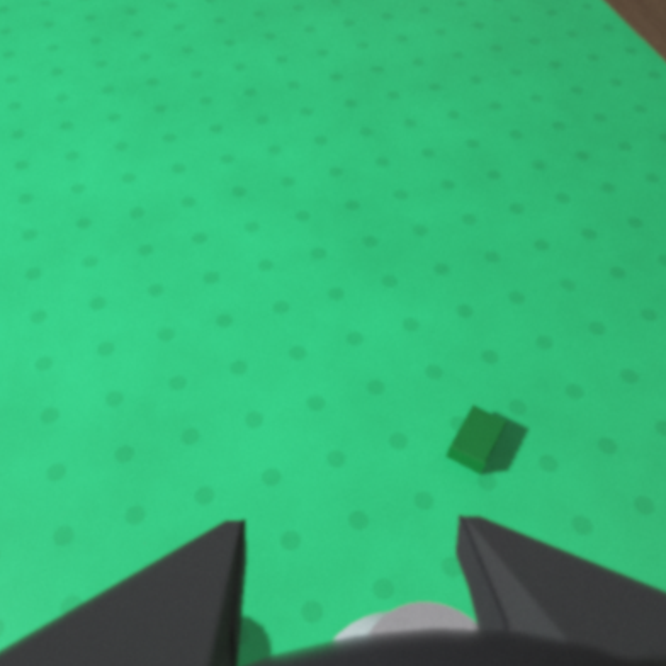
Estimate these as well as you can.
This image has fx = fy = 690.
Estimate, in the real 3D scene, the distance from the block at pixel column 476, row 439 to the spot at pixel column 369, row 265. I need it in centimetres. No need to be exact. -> roughly 13 cm
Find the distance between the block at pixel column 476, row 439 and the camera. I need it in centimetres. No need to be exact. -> roughly 32 cm
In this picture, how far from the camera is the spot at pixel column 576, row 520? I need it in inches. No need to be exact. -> roughly 12 in
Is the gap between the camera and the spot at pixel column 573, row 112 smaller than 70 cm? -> yes
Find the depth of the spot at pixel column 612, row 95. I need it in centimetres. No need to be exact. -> roughly 50 cm
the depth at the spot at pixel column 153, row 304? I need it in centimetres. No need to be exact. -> roughly 38 cm
